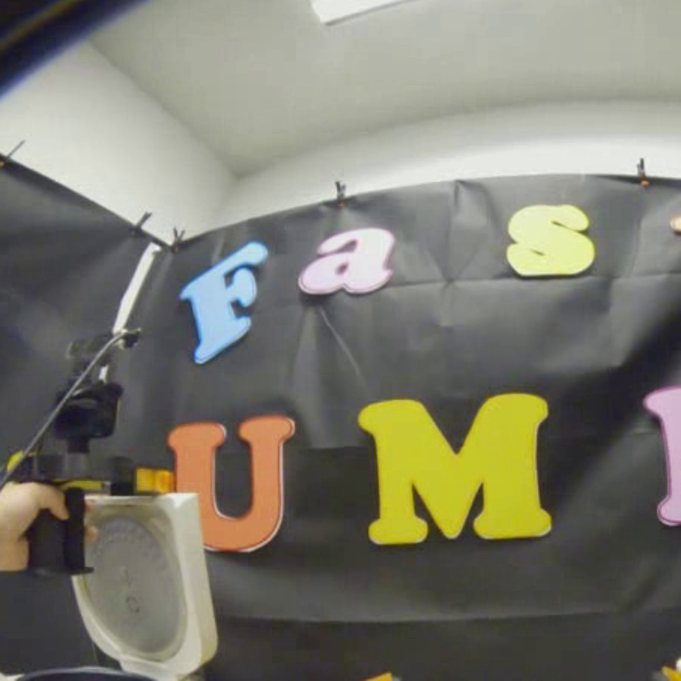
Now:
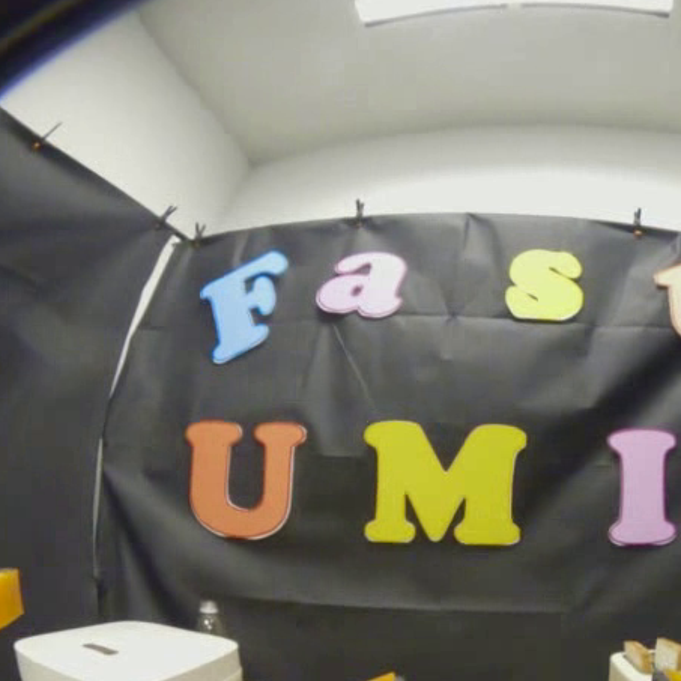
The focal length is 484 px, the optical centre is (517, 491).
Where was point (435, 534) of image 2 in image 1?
[451, 529]
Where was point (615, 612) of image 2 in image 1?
[675, 607]
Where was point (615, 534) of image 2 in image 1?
[665, 512]
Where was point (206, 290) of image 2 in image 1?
[186, 291]
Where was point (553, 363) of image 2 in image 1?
[570, 320]
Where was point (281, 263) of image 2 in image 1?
[261, 253]
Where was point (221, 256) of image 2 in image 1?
[201, 256]
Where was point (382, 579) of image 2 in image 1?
[396, 588]
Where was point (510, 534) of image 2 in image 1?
[540, 522]
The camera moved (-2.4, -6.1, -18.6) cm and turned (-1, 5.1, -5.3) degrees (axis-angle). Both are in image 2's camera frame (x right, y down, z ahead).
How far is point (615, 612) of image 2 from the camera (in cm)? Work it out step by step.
In image 1: (675, 607)
Lens distortion: too large to triangulate
Estimated depth ≈ 106.2 cm
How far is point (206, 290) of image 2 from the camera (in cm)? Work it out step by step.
In image 1: (186, 291)
Lens distortion: too large to triangulate
Estimated depth ≈ 109.4 cm
